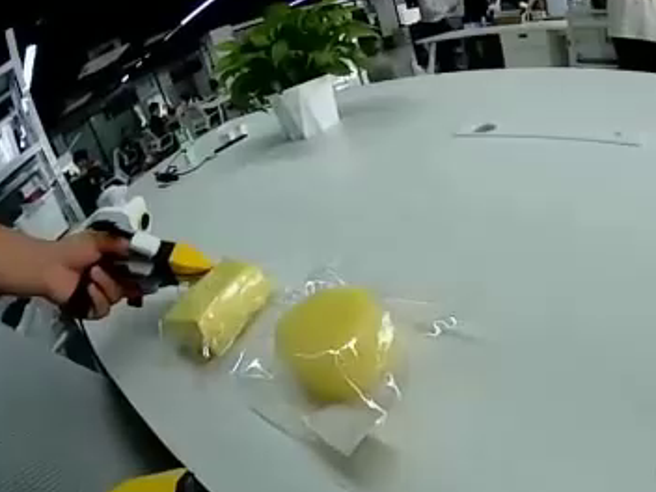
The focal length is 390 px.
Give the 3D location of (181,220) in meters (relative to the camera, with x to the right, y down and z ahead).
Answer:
(-0.294, -0.056, 0.748)

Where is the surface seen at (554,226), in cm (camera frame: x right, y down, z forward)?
(20.1, -2.3, 31.2)

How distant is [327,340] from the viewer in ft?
0.793

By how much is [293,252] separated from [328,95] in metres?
0.561

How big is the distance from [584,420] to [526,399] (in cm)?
3.7

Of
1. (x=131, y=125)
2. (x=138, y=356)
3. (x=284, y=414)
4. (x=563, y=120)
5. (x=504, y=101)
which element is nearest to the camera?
(x=284, y=414)

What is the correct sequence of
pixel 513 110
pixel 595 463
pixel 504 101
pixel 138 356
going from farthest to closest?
pixel 504 101 → pixel 513 110 → pixel 138 356 → pixel 595 463

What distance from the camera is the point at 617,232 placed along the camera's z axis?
0.272 metres

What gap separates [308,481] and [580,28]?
335.4 centimetres

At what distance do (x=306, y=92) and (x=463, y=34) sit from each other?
109.79 inches

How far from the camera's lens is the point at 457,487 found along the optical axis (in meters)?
0.165

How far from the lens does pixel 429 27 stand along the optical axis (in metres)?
3.503

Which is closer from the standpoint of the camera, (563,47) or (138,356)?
(138,356)

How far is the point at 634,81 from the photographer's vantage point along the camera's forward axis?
0.649 m

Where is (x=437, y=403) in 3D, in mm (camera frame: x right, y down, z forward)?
(63, 94, 214)

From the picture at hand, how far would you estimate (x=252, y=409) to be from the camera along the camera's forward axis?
10.64 inches

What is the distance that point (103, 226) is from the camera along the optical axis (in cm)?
39.4

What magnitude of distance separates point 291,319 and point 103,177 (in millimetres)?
5978

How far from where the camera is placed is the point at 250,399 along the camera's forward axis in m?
0.280

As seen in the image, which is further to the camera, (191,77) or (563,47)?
(191,77)

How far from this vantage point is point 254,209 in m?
0.618

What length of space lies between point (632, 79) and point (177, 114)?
620.2 centimetres

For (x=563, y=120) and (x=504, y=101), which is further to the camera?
(x=504, y=101)
